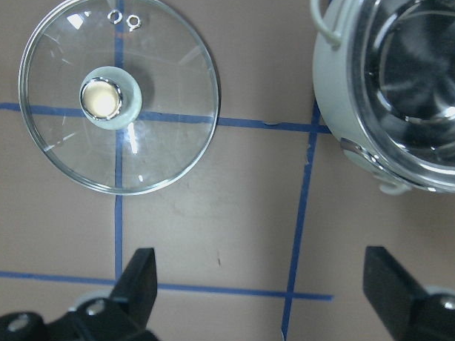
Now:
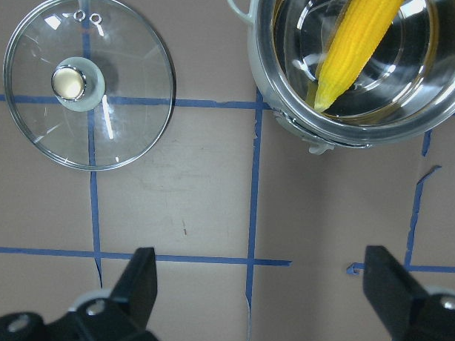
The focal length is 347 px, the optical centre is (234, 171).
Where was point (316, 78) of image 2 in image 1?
[391, 105]
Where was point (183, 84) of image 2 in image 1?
[228, 101]
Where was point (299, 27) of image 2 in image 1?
[376, 46]
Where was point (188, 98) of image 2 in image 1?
[233, 117]
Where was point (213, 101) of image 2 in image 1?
[261, 121]
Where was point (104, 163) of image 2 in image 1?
[133, 186]
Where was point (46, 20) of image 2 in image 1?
[69, 18]
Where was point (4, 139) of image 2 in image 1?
[16, 154]
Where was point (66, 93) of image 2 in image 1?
[98, 111]
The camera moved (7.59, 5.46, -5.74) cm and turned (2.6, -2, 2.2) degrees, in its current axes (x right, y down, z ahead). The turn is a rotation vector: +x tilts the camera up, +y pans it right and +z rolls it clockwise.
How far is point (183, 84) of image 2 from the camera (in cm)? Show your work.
Match in image 1: (228, 101)
Lens distortion: small
Without the rotation = (228, 101) rotated by (-2.6, 2, -2.2) degrees = (238, 117)
Disparity in x = 238 - 183 = 55 px
Pixels from centre = 238 - 234 = 4 px
Depth = (focal length · move right - pixels from centre · move ahead) / disparity = (347 · 7.59 - 4 · (-5.74)) / 55 = (2633.73 - (-22.96)) / 55 = 2656.69 / 55 = 48.3 cm
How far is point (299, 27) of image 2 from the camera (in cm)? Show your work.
Match in image 1: (376, 46)
Lens distortion: small
Without the rotation = (376, 46) rotated by (-2.6, 2, -2.2) degrees = (383, 56)
Disparity in x = 383 - 299 = 84 px
Pixels from centre = 383 - 234 = 149 px
Depth = (focal length · move right - pixels from centre · move ahead) / disparity = (347 · 7.59 - 149 · (-5.74)) / 84 = (2633.73 - (-855.26)) / 84 = 3488.99 / 84 = 41.5 cm
